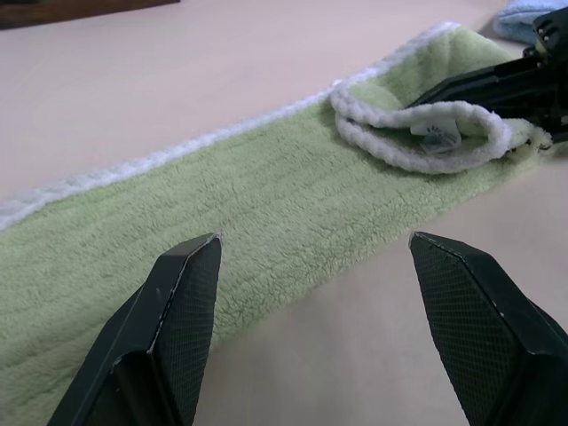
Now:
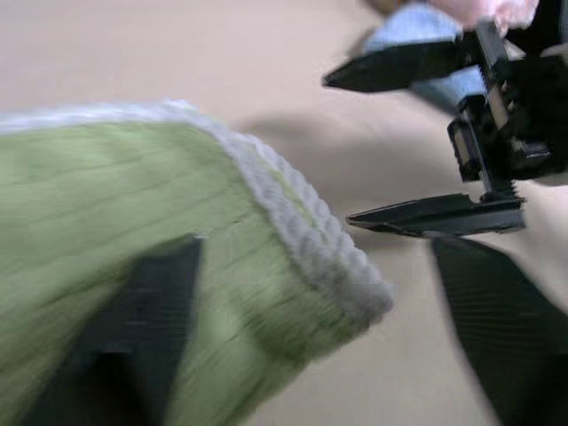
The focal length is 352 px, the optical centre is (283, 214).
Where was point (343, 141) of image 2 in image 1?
hidden
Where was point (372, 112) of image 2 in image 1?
hidden
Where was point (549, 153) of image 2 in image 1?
out of view
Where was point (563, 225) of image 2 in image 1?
out of view
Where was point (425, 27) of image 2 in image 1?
out of view
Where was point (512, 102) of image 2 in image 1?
out of view
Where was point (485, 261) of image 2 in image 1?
on the gripper
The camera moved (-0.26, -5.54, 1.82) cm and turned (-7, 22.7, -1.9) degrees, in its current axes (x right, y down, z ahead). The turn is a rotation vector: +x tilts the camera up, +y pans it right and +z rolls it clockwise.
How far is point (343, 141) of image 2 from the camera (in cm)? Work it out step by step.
Match in image 1: hidden, so can't triangulate
Depth ≈ 23.6 cm
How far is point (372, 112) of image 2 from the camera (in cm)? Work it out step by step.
Match in image 1: hidden, so can't triangulate
Depth ≈ 27.4 cm
